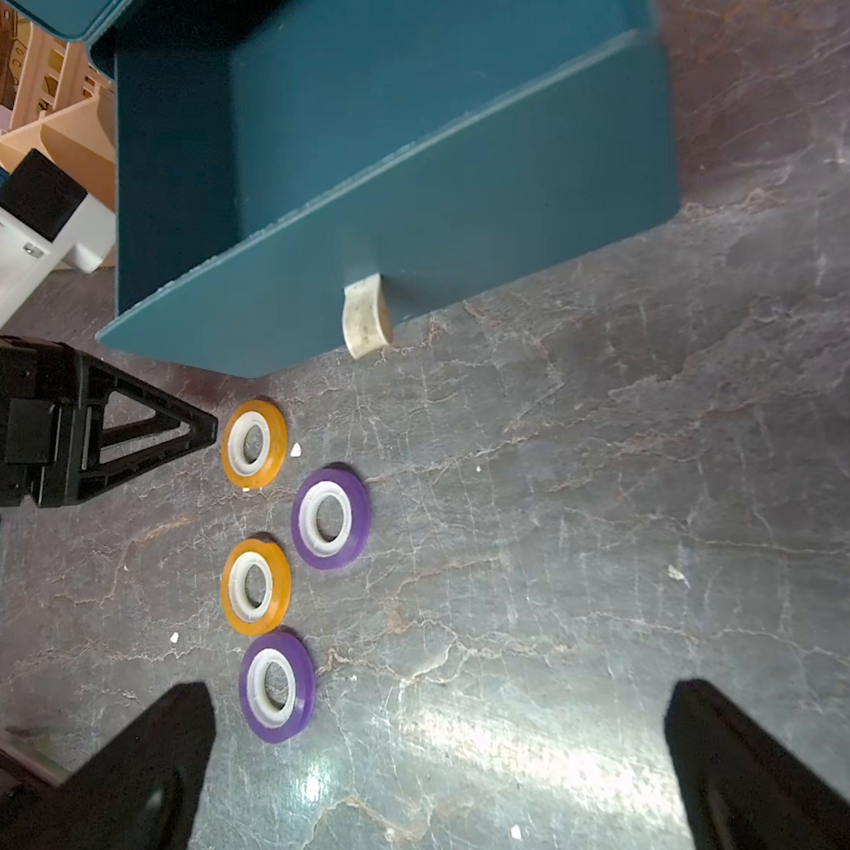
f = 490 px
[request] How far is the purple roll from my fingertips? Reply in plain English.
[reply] Measured at the fingertips, my distance to the purple roll is 9.3 inches.
